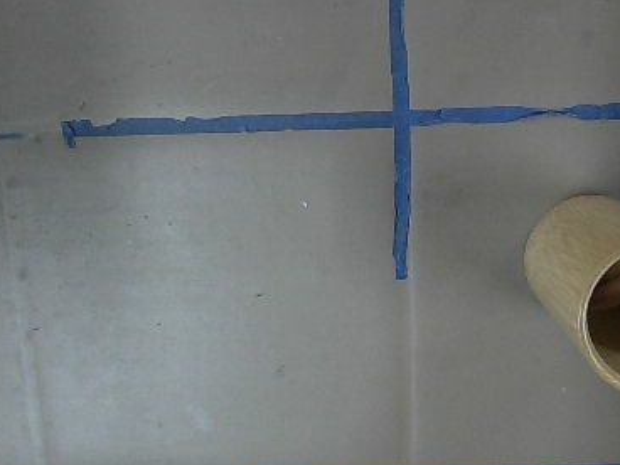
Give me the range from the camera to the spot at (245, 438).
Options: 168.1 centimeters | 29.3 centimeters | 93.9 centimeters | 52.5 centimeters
52.5 centimeters
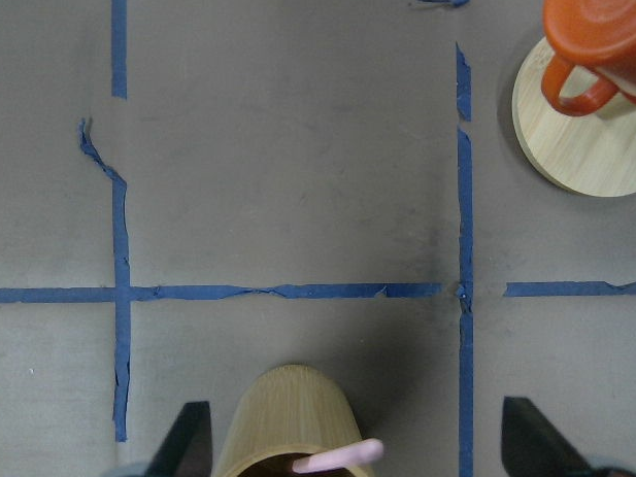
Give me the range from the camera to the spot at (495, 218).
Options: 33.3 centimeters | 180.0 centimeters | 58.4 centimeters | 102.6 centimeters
33.3 centimeters
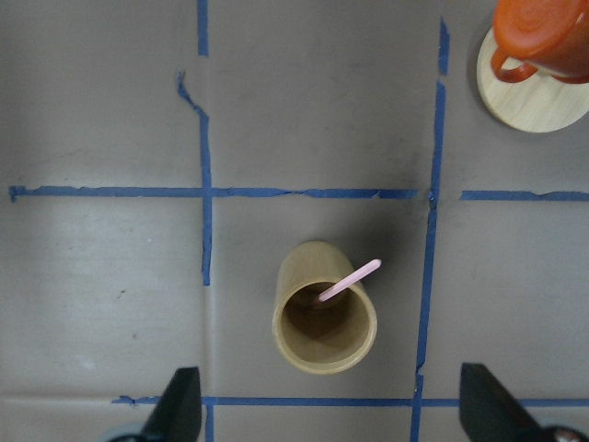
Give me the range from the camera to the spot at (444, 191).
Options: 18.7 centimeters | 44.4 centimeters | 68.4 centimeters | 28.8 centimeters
44.4 centimeters
